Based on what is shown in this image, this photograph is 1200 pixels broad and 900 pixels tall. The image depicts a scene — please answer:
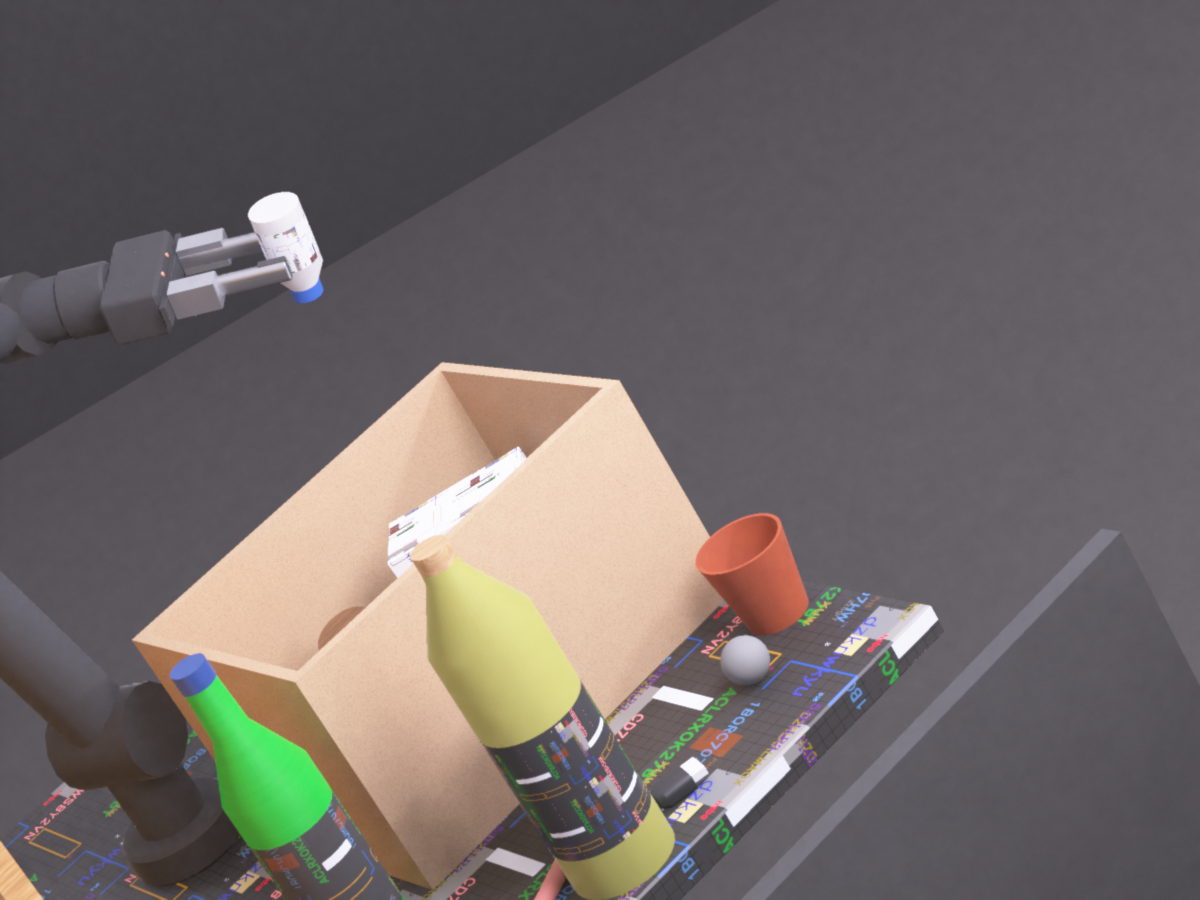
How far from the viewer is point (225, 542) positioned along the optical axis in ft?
16.354

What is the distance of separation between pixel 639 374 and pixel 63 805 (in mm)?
1832

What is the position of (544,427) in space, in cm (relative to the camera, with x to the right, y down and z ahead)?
(-4.7, -1.9, 283.4)

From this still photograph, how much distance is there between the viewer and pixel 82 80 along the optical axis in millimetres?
5524

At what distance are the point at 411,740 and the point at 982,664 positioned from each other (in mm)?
516

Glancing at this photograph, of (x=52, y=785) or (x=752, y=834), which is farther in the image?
(x=52, y=785)

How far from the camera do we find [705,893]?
360.1cm

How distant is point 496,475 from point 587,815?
38.4 centimetres

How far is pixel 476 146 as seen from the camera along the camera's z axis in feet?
18.747

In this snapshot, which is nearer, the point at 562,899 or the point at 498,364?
the point at 562,899

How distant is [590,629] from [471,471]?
0.276 metres

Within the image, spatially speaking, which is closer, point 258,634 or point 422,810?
point 422,810

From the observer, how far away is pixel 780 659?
8.757 feet

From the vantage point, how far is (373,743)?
2.592m

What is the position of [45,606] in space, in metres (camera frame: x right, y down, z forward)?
(-0.857, 0.242, 5.115)

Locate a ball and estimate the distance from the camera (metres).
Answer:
(745,660), 2.634 metres

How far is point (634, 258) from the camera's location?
201.50 inches

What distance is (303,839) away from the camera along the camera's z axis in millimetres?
2495
